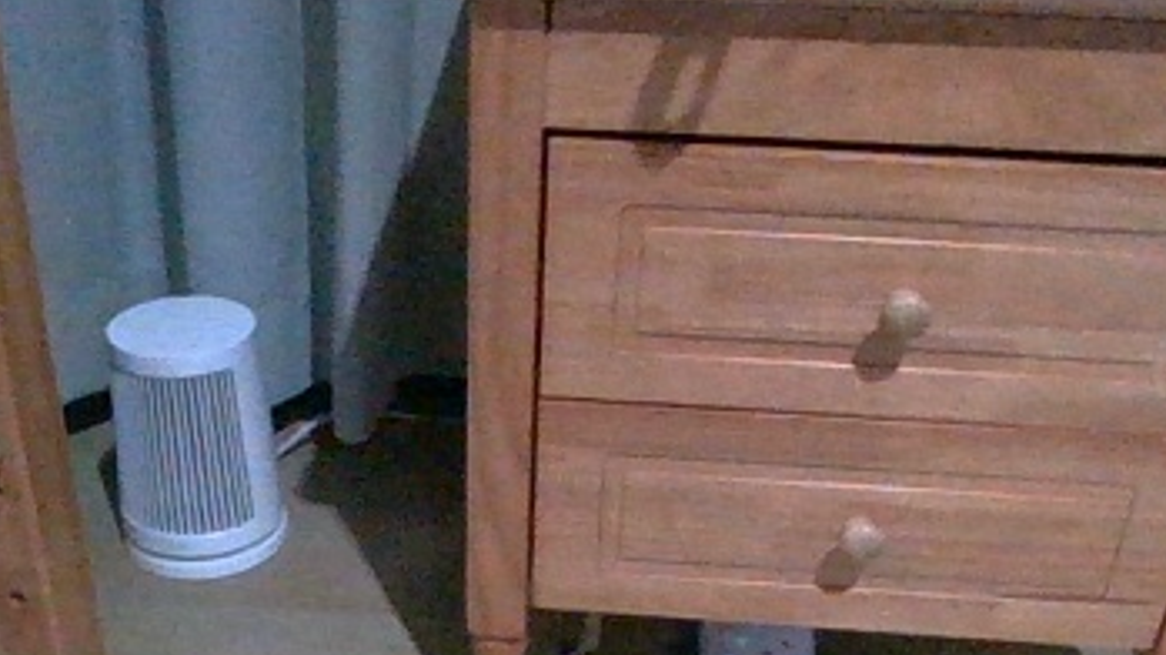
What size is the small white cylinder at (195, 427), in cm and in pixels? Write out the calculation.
Real size ~ 19.9 cm
Edge pixels: (184, 300), (209, 576)
Size in the image = sqrt((209 - 184)**2 + (576 - 300)**2) = 277 px
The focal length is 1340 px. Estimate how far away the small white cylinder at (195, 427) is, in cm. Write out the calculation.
Depth = focal length * real size / size in the image = 1340 * 19.9 / 277 = 96.3 cm
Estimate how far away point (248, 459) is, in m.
0.95
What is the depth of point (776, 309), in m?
0.70
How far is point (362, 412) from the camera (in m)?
1.11
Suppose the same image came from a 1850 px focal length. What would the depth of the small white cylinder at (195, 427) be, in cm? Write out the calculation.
Depth = focal length * real size / size in the image = 1850 * 19.9 / 277 = 132.9 cm
